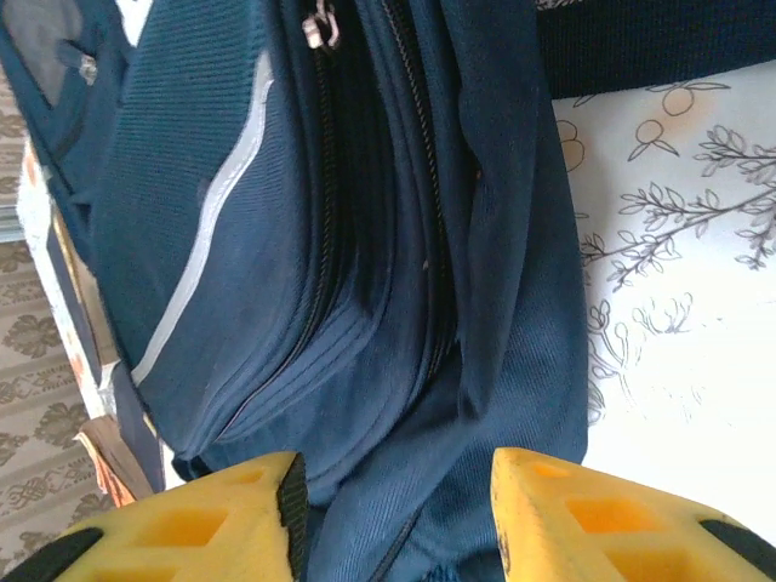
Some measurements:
Q1. If someone meant to list the zip seen at <321, 30> and the strap seen at <602, 45> from right to left but mistakenly went left to right, which would they name first, the strap seen at <602, 45> or the zip seen at <321, 30>?
(a) the zip
(b) the strap
A1. (a) the zip

Q2. Which way would a fan aimed from the zip seen at <321, 30> at the strap seen at <602, 45> push the air, right or left as seen by the camera?
(a) right
(b) left
A2. (a) right

